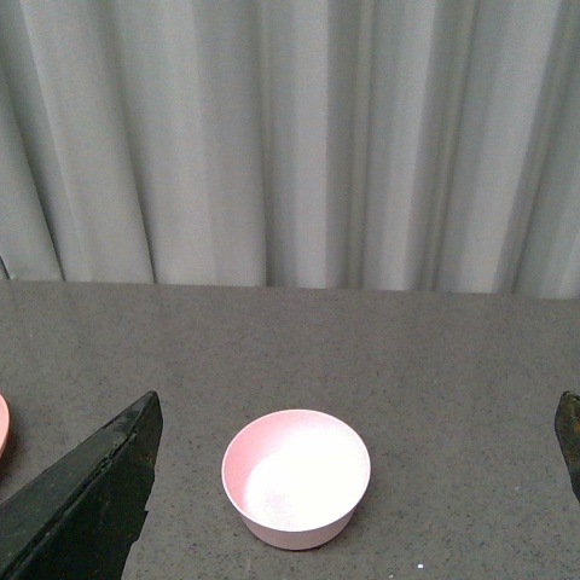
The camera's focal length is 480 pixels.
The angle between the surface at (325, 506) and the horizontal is 6°.
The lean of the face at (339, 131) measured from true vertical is 0°.
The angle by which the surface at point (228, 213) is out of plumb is 3°.
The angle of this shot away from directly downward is 60°.
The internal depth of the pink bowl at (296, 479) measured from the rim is 1.5 in.
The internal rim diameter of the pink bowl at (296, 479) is 4.6 in.
